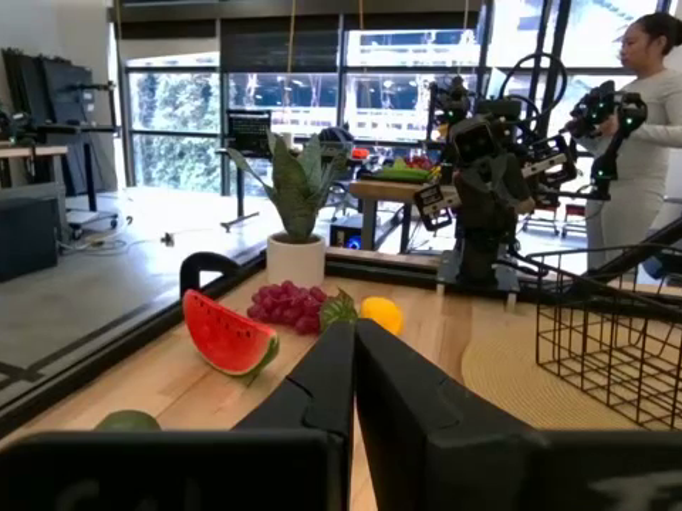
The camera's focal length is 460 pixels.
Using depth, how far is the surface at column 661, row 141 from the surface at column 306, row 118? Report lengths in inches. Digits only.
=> 128
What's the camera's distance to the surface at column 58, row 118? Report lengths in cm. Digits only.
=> 410
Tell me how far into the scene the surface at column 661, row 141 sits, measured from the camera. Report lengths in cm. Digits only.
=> 198
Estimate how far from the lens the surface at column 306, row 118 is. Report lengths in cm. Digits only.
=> 461
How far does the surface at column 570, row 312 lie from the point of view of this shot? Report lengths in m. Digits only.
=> 0.69
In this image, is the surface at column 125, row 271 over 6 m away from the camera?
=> no
